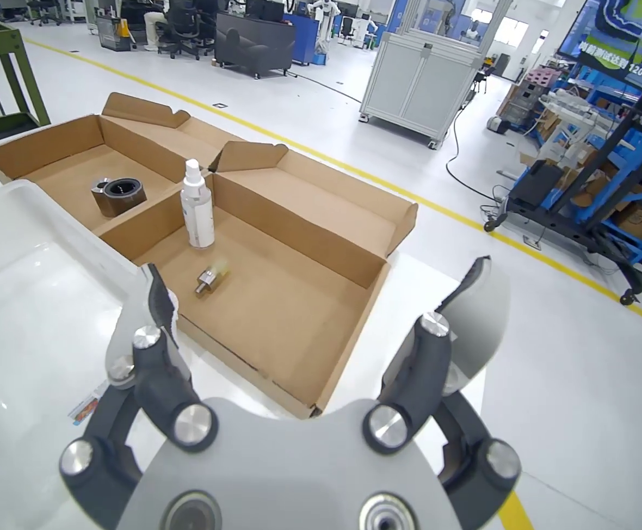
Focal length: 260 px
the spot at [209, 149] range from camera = 22.5in.
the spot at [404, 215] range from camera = 21.8in.
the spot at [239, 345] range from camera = 12.5in.
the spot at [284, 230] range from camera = 16.7in.
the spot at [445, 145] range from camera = 115.0in.
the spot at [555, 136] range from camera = 83.6in.
